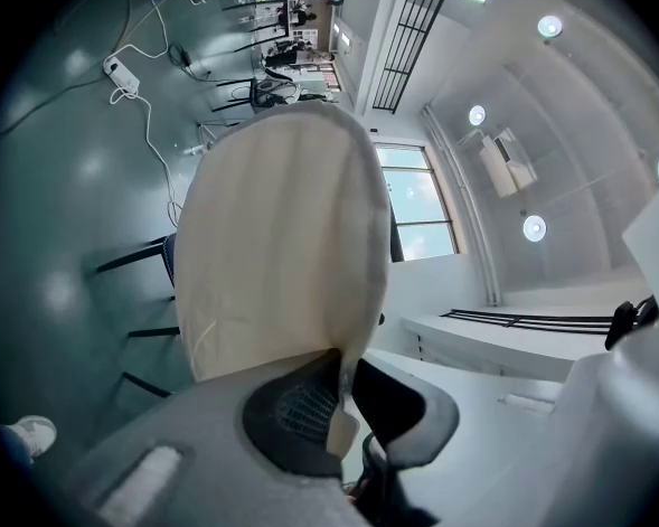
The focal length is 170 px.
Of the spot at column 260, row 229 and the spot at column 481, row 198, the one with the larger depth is the spot at column 481, row 198.
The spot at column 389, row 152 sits 3.95 m from the camera.
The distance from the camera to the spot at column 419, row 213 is 3.70 m.
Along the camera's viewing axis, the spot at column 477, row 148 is 3.06 m out.
